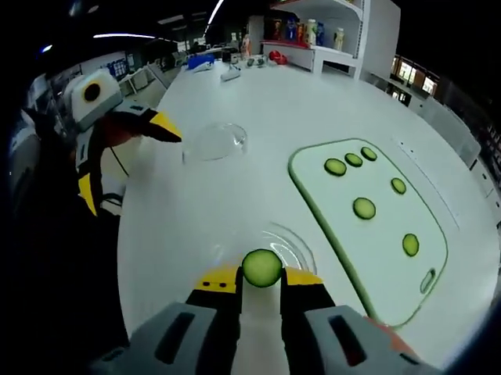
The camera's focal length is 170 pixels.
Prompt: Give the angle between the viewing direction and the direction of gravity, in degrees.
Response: 39

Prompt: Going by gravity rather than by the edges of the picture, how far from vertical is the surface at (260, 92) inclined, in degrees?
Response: 90

